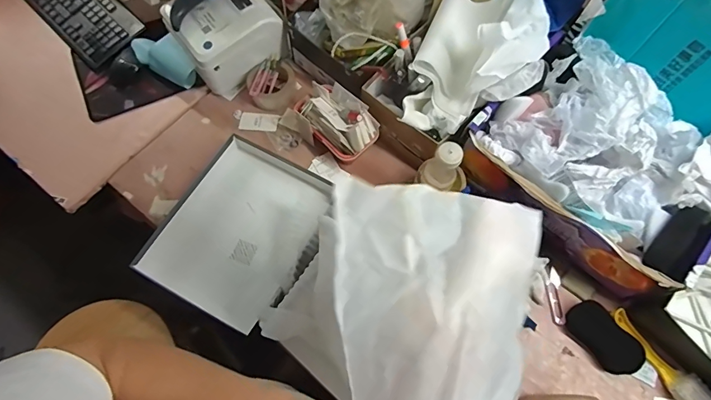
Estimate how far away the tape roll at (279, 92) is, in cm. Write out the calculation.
Edge pixels: (246, 85), (298, 85)
True size ≈ 11.0 cm
Size in the image = 298 - 246 = 52 px
Focal length ≈ 410 px
Distance = focal length × true size / size in the image = 410 × 11.0 / 52 = 86.7 cm
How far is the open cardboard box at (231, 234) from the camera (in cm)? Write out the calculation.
Edge pixels: (294, 164), (190, 303)
True size ≈ 31.6 cm
Size in the image = √((294 - 190)² + (303 - 164)²) = 174 px
Distance = focal length × true size / size in the image = 410 × 31.6 / 174 = 74.5 cm
